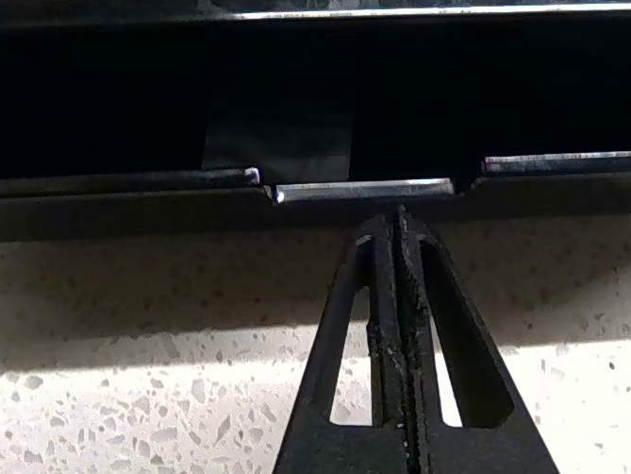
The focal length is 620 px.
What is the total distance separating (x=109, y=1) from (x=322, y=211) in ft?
0.20

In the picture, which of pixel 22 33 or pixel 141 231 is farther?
pixel 141 231

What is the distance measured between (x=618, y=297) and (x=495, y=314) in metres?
0.04

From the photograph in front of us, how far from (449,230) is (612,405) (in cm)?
6.7

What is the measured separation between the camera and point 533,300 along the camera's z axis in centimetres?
17.4

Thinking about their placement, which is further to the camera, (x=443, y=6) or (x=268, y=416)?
(x=268, y=416)

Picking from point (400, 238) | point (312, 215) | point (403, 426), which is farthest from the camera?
point (312, 215)

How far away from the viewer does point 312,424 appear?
80mm

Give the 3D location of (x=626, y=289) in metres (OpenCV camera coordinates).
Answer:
(0.091, 0.015, 0.173)

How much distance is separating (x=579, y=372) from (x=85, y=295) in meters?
0.14

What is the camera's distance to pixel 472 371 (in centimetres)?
9.4

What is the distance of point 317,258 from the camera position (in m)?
0.17

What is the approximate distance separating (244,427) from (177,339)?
30mm

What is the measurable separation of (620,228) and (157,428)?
0.14 meters

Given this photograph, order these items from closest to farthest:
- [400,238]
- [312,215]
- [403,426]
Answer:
[403,426], [400,238], [312,215]

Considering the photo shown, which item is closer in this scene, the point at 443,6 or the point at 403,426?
the point at 403,426

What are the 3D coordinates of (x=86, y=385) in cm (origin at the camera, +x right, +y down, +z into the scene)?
(-6.2, 4.1, 16.8)

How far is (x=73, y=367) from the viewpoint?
0.555 feet

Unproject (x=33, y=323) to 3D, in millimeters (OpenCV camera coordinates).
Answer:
(-78, 24, 173)

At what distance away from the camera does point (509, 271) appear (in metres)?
0.18

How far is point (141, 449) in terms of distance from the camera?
0.535ft

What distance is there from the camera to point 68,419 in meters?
0.17

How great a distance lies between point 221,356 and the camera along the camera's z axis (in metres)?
0.17
